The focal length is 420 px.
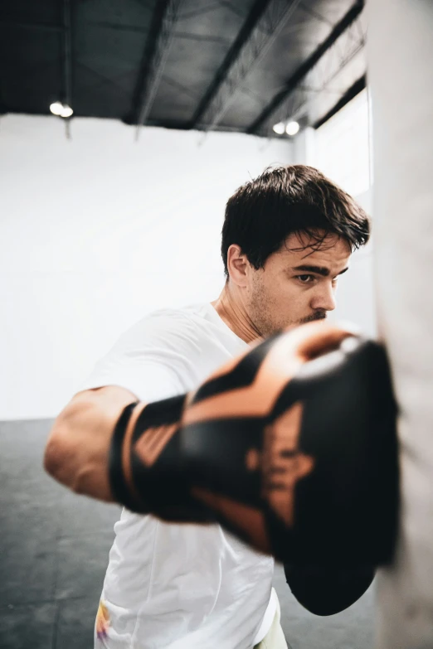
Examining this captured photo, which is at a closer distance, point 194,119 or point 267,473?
point 267,473

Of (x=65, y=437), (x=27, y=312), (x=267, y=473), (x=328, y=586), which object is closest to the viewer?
(x=267, y=473)

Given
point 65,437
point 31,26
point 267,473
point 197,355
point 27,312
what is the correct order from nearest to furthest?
point 267,473 → point 65,437 → point 197,355 → point 31,26 → point 27,312

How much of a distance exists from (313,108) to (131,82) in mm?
2440

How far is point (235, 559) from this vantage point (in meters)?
0.76

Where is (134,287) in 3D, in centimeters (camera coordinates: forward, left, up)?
(582, 112, 51)

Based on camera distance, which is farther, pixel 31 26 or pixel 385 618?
pixel 31 26

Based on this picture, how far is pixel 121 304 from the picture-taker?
19.0ft

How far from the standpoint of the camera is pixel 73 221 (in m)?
5.70

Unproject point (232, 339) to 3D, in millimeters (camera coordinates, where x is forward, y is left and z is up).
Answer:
(808, -31, -28)

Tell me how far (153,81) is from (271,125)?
2.13 m

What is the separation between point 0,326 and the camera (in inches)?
213

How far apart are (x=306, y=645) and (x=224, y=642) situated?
1236 mm

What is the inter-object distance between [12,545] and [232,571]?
211 centimetres

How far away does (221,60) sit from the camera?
465cm

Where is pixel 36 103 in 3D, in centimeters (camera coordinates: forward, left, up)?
(545, 231, 285)

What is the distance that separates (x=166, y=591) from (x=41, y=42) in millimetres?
5140

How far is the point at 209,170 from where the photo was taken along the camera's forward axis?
246 inches

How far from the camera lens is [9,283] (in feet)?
17.9

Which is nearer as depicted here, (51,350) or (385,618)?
(385,618)

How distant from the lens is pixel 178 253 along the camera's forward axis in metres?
6.03

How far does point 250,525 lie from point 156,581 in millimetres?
548

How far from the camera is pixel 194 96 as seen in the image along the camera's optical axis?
542cm
